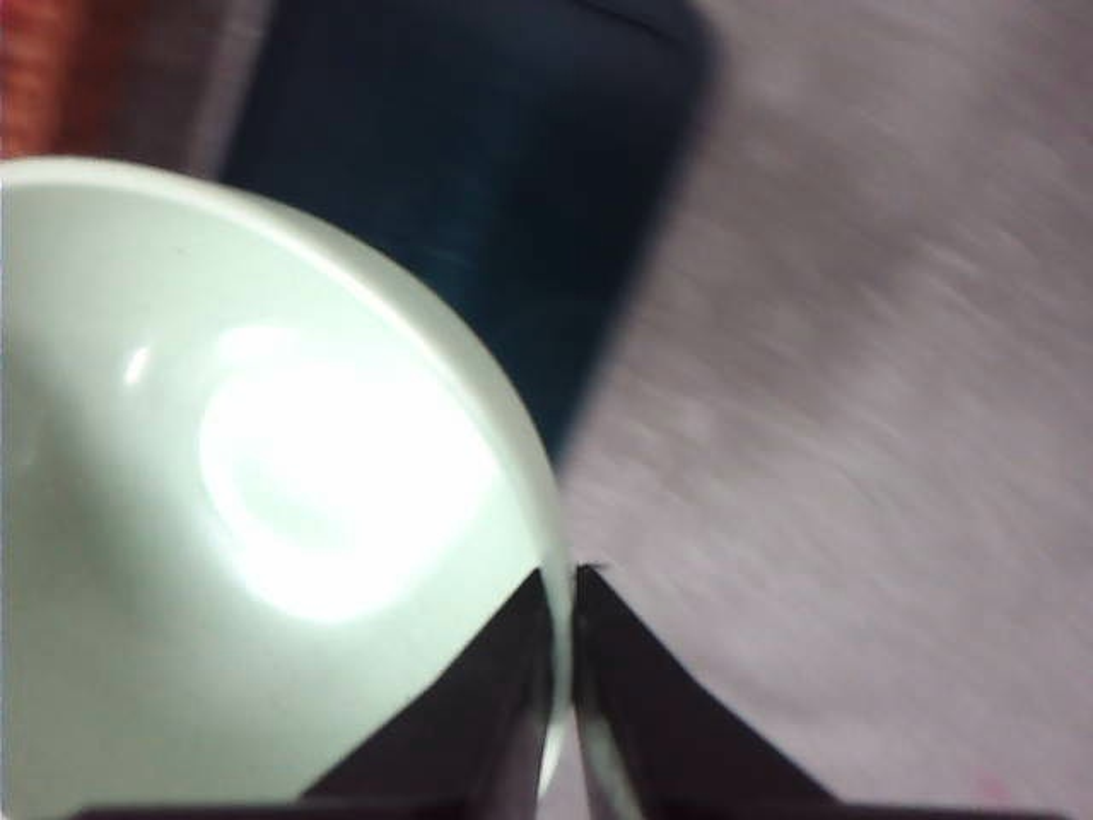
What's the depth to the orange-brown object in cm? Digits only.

25.9

